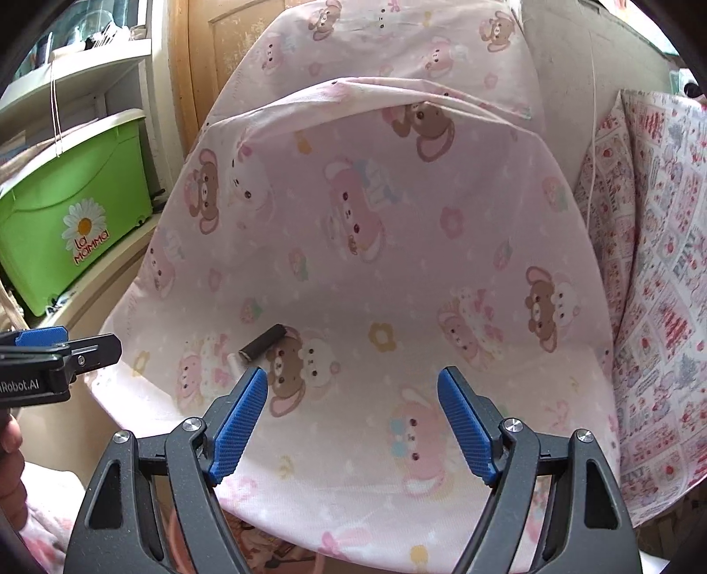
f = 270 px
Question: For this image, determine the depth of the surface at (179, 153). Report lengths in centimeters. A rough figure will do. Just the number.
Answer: 55

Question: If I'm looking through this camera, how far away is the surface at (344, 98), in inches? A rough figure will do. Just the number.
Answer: 6

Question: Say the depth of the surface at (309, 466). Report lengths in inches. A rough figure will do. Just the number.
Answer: 6

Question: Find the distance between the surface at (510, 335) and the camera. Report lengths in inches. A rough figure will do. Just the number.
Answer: 10

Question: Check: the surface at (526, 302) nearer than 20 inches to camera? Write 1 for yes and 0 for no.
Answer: 1

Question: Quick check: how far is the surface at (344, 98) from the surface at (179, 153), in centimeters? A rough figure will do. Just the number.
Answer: 65

